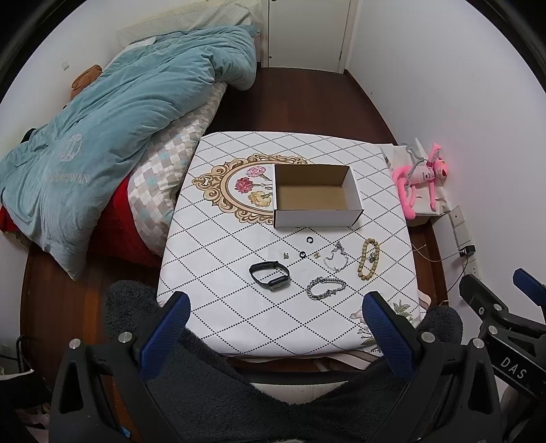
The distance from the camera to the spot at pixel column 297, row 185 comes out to 488 mm.
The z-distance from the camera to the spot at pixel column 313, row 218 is 411 mm.
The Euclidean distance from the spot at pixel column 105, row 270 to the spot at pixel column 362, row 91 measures 2371 mm.
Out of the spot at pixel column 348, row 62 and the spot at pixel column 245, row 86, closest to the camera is the spot at pixel column 245, row 86.
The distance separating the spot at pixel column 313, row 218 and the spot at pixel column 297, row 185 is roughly 116 mm.
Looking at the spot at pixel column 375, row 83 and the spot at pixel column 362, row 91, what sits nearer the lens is the spot at pixel column 375, row 83.
